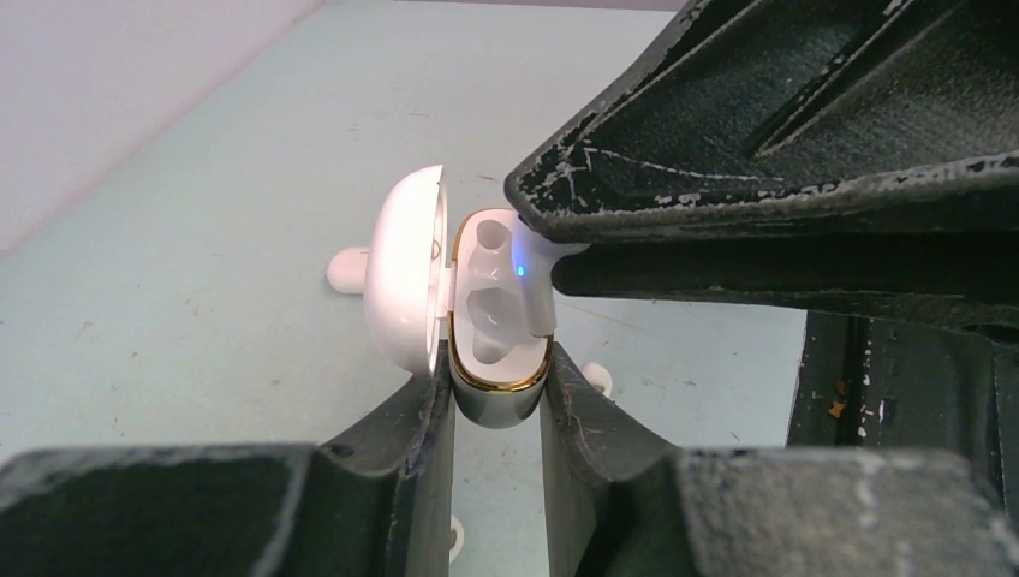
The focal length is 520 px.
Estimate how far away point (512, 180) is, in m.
0.082
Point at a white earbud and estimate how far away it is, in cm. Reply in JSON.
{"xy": [540, 253], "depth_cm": 9.4}
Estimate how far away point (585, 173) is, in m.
0.078
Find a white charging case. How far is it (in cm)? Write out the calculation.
Position in the image: (422, 291)
Edge pixels: (376, 222), (548, 366)
Span in the image = sqrt((548 - 376)^2 + (366 - 222)^2) = 224 px
Actual span ≈ 4.6 cm
Depth = focal length * actual span / span in the image = 520 * 4.6 / 224 = 10.7 cm
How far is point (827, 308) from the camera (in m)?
0.089
